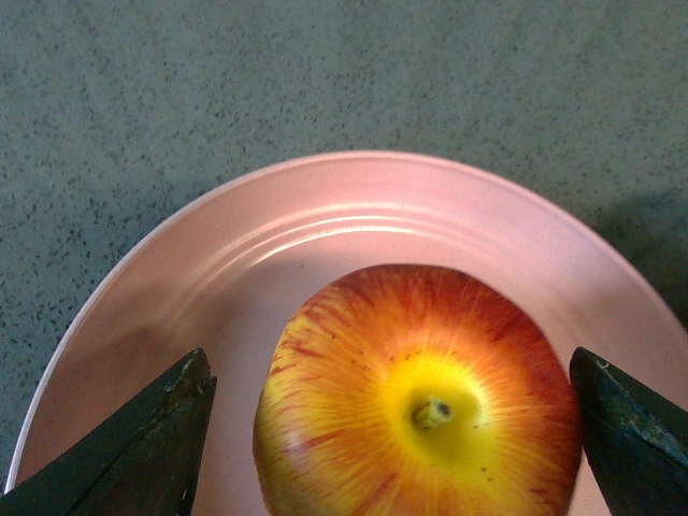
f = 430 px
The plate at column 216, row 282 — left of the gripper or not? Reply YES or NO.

YES.

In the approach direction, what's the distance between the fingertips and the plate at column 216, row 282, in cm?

~4.9cm.

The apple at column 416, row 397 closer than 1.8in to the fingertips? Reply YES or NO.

YES.

